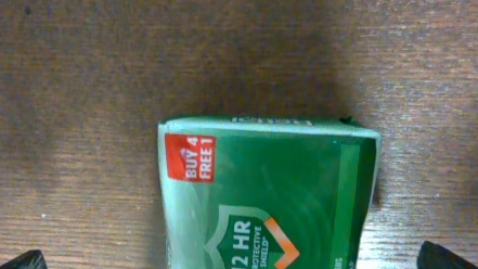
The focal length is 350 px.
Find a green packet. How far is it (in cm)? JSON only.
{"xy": [268, 178], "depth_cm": 8.5}
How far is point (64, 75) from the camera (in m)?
0.114
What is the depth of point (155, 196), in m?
0.120
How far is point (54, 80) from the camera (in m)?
0.115
